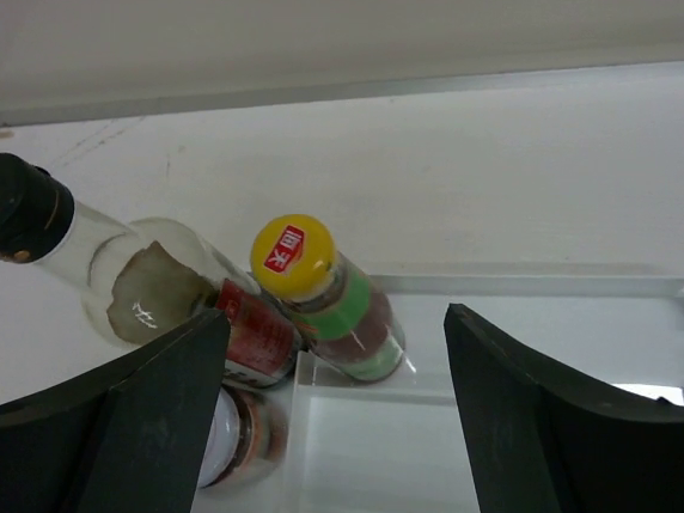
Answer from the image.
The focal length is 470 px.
Q: Say the depth of the yellow-capped bottle at 325,286. No need to be exact. Don't use digits.
A: eighteen centimetres
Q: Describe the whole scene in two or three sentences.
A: A few glass bottles and a jar sit close together on the left and middle of a white surface, next to the raised edges of a white tray or compartment. One bottle has a black cap, another has a yellow cap with a red label, and the jar has a pale lid. Two dark gripper fingers reach in from the bottom of the view.
Q: Which is closer: the spot at pixel 2,83, the spot at pixel 212,166?
A: the spot at pixel 212,166
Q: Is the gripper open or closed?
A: The gripper is open, with a wide gap between its two fingers.
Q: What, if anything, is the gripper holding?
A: The gripper isn't holding anything.
